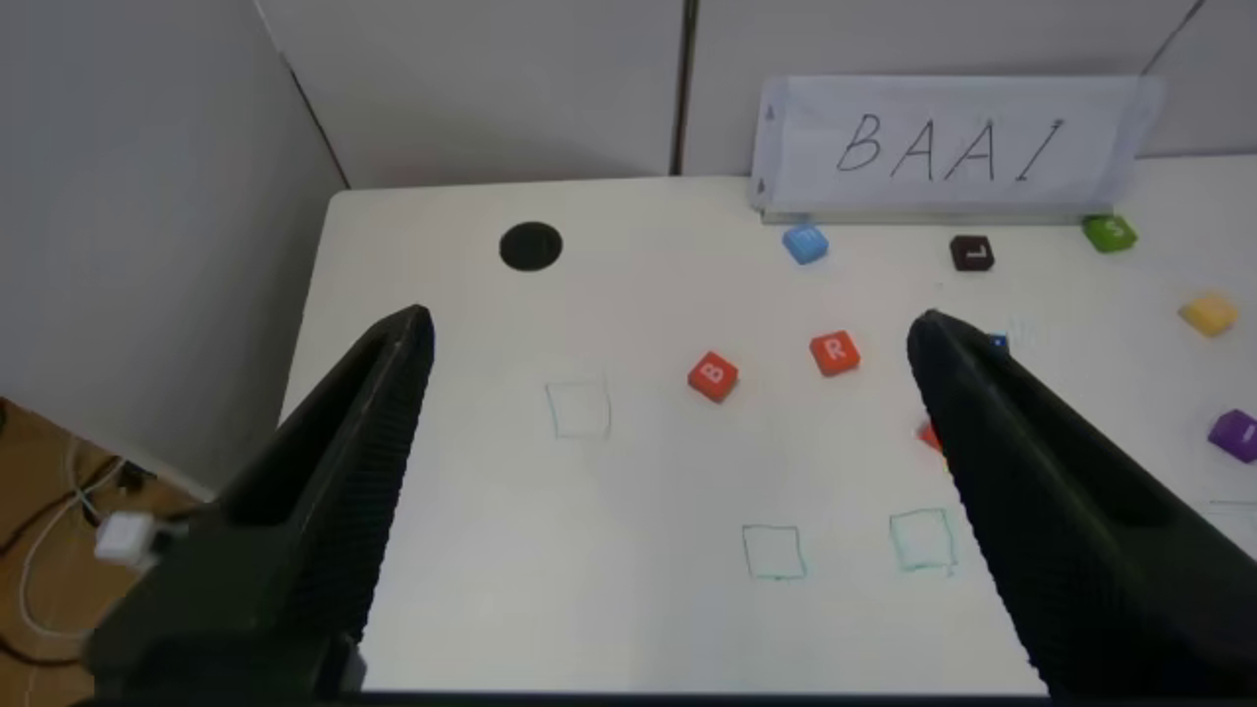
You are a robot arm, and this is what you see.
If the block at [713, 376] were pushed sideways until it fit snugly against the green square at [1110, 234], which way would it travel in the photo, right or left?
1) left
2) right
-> 2) right
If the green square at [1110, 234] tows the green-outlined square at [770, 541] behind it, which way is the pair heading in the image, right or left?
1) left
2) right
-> 2) right
